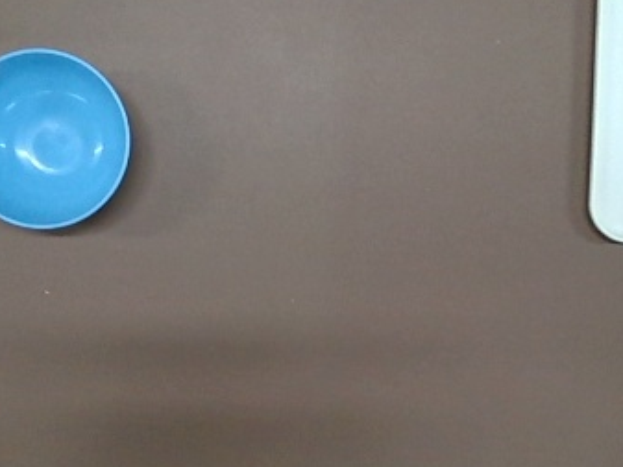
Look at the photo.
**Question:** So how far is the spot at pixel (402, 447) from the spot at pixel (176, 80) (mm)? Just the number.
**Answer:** 365

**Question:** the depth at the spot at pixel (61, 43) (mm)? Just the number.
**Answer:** 567

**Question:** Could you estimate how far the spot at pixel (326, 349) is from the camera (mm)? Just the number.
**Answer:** 609

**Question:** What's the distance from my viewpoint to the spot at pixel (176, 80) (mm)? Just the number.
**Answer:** 579

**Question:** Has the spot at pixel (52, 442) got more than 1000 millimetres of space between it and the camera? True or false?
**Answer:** false

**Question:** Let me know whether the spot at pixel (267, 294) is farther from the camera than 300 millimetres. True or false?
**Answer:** true

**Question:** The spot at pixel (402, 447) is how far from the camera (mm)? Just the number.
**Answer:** 622

